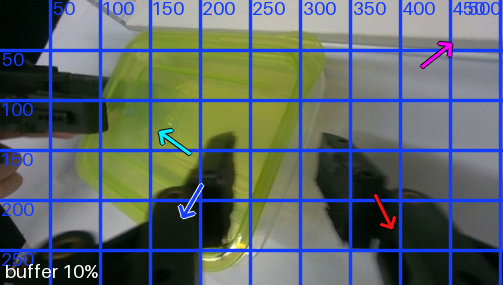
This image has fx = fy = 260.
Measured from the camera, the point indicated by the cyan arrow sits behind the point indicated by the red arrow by 13.4 centimetres.
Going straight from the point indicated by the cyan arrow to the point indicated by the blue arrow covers 14.8 centimetres.
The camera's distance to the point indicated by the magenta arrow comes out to 12.1 centimetres.
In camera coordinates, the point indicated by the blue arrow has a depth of 6.3 centimetres.
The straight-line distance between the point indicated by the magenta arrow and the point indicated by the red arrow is 10.6 centimetres.
